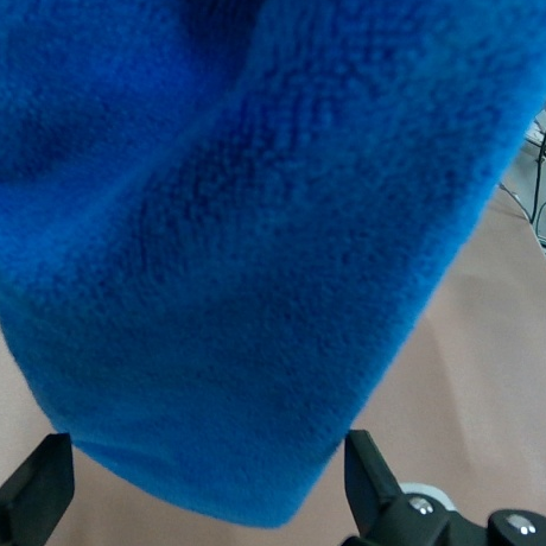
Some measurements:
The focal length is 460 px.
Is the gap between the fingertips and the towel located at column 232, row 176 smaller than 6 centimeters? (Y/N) N.
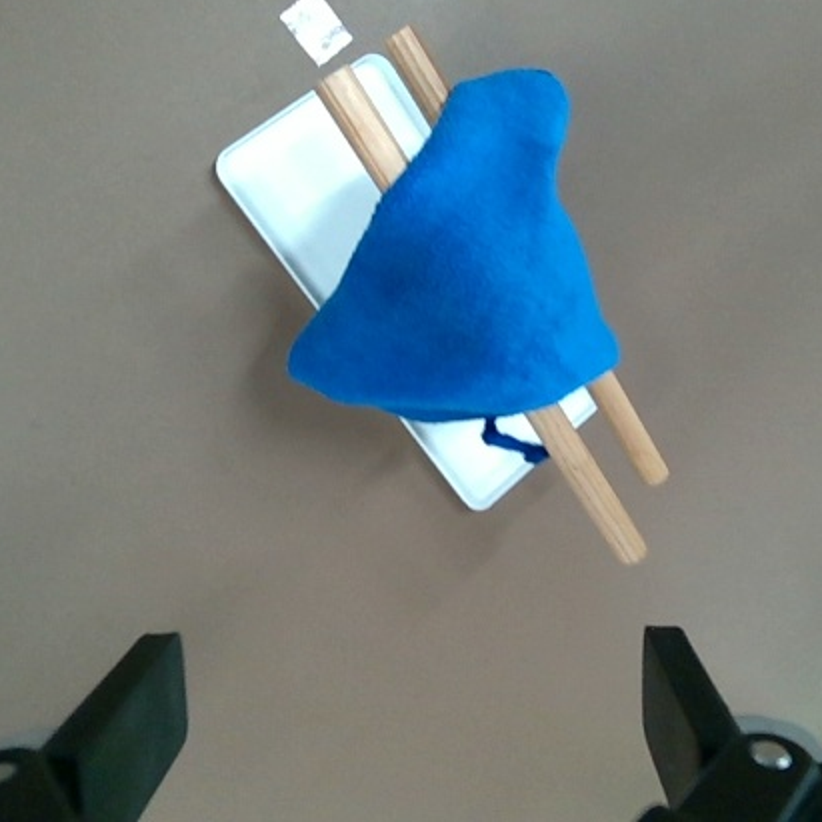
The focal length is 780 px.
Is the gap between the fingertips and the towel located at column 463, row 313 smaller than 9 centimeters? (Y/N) N.
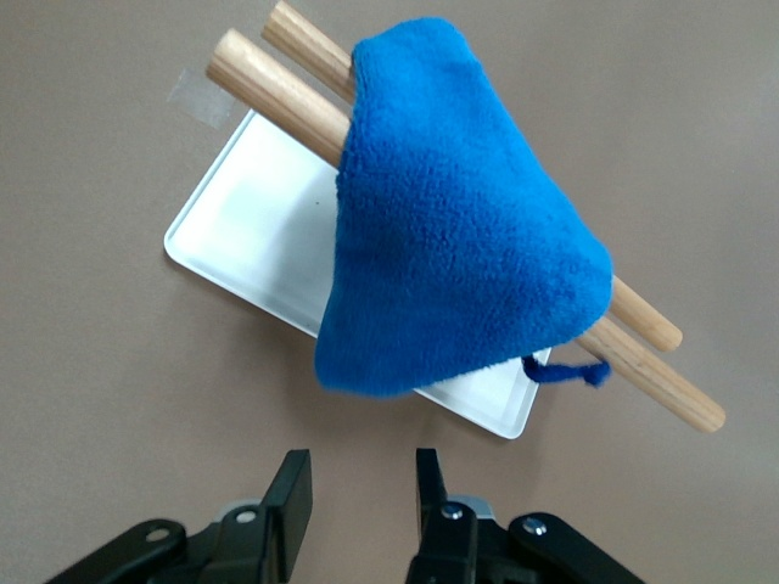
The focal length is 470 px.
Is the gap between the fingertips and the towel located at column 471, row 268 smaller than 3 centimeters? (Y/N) N.
